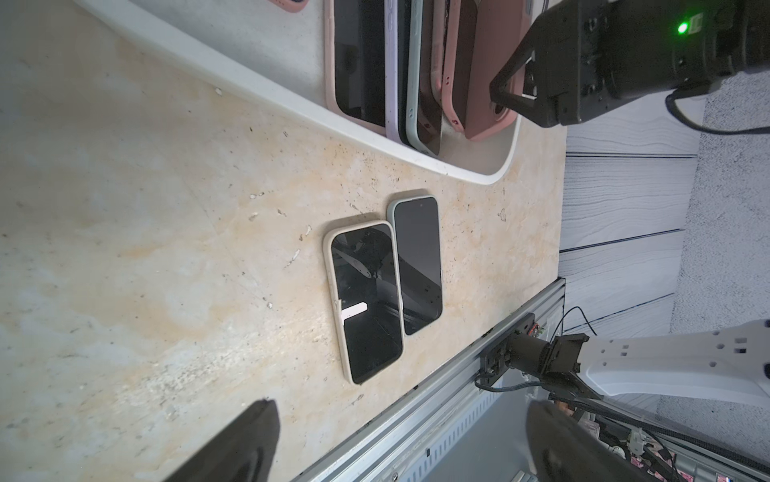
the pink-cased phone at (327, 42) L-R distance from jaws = 5.2 centimetres left.
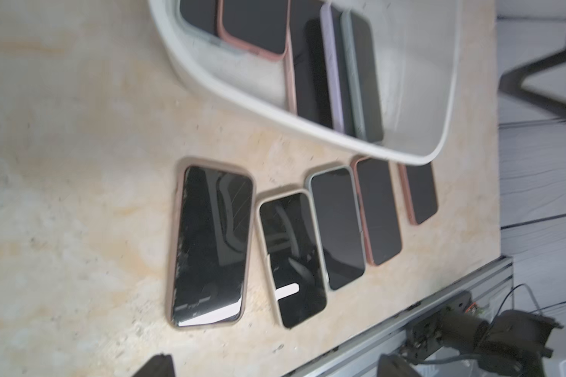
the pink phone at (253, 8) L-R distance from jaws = 1.4 centimetres left.
